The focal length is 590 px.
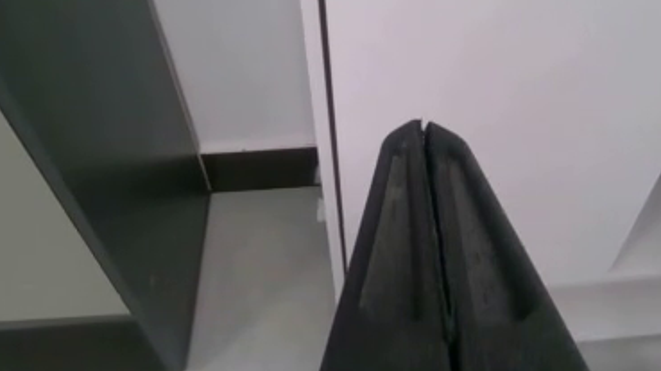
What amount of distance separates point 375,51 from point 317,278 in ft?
1.480

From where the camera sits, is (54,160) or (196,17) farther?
(196,17)

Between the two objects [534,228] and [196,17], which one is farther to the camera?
[196,17]

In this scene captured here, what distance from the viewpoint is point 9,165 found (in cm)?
39.1

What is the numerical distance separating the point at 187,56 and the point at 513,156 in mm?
413

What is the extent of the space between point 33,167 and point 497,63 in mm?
299

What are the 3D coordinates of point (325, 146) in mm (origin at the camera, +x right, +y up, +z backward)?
(-3, 26, -382)

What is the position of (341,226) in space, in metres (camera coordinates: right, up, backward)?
(0.009, -0.032, -0.458)

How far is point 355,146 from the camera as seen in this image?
385 millimetres

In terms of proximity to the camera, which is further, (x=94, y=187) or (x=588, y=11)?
(x=94, y=187)

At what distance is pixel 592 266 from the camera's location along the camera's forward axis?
0.524 meters

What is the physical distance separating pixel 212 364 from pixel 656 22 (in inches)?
22.02

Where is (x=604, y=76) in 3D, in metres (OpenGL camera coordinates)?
(0.168, 0.067, -0.348)

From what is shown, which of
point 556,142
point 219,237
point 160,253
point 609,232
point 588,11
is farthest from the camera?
point 219,237

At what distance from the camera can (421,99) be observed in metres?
0.357

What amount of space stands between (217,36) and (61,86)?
10.11 inches

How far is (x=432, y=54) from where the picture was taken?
1.084ft

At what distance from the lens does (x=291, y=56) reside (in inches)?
26.44

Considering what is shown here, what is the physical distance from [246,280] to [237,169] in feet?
0.499

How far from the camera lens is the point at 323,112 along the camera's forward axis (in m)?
0.360

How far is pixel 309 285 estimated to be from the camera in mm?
730

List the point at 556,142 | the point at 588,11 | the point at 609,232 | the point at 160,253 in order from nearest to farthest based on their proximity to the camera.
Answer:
the point at 588,11, the point at 556,142, the point at 609,232, the point at 160,253

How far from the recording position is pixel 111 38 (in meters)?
0.512
